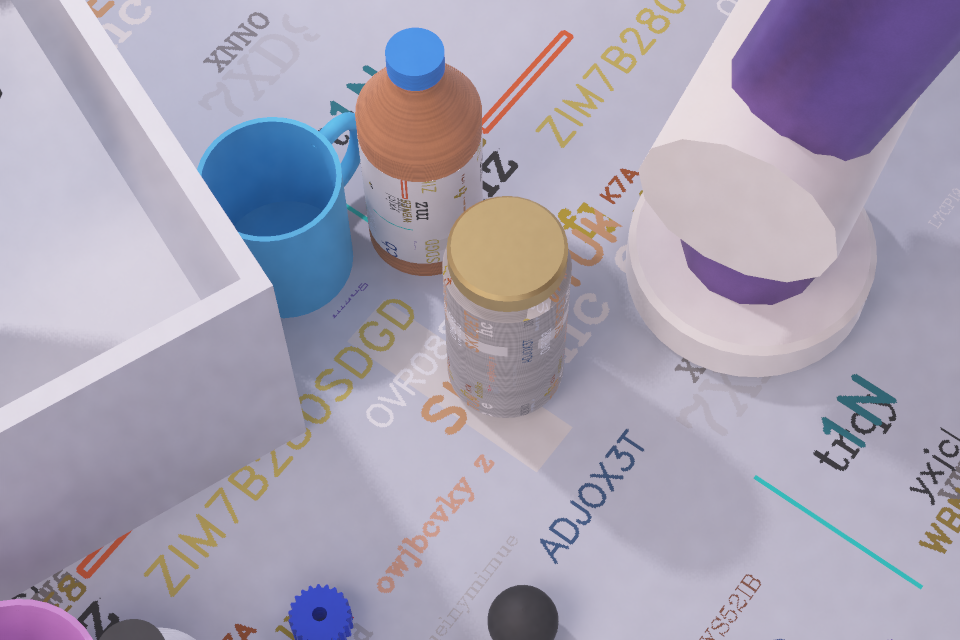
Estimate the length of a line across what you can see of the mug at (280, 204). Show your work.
Physical size ≈ 11.6 cm
Opposite edges: (275, 117), (288, 317)
Size in pixels = √((288 - 275)² + (317 - 117)²) = 200 px
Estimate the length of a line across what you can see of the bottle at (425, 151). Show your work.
Physical size ≈ 6.5 cm
Opposite edges: (359, 153), (481, 150)
Size in pixels = √((481 - 359)² + (153 - 150)²) = 122 px
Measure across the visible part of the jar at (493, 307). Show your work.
Physical size ≈ 6.3 cm
Opposite edges: (444, 307), (568, 307)
Size in pixels = 568 - 444 = 124 px
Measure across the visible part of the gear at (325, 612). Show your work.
Physical size ≈ 3.3 cm
Opposite edges: (288, 612), (351, 612)
Size in pixels = 351 - 288 = 63 px
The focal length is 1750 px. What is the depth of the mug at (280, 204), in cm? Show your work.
Distance from the camera = focal length × physical size / size in pixels = 1750 × 11.6 / 200 = 101.5 cm
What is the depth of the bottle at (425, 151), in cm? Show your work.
Distance from the camera = focal length × physical size / size in pixels = 1750 × 6.5 / 122 = 93.2 cm
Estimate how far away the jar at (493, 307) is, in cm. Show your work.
Distance from the camera = focal length × physical size / size in pixels = 1750 × 6.3 / 124 = 88.9 cm
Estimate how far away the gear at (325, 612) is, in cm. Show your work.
Distance from the camera = focal length × physical size / size in pixels = 1750 × 3.3 / 63 = 91.7 cm
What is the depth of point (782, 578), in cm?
93.3
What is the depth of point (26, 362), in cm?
99.1
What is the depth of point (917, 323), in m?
1.002
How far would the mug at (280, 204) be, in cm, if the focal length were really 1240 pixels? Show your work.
Distance from the camera = focal length × physical size / size in pixels = 1240 × 11.6 / 200 = 71.9 cm
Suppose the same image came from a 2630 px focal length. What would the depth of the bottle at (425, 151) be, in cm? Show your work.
Distance from the camera = focal length × physical size / size in pixels = 2630 × 6.5 / 122 = 140.1 cm
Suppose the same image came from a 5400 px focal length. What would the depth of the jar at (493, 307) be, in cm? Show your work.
Distance from the camera = focal length × physical size / size in pixels = 5400 × 6.3 / 124 = 274.4 cm
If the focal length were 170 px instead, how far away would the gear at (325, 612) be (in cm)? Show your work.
Distance from the camera = focal length × physical size / size in pixels = 170 × 3.3 / 63 = 8.9 cm
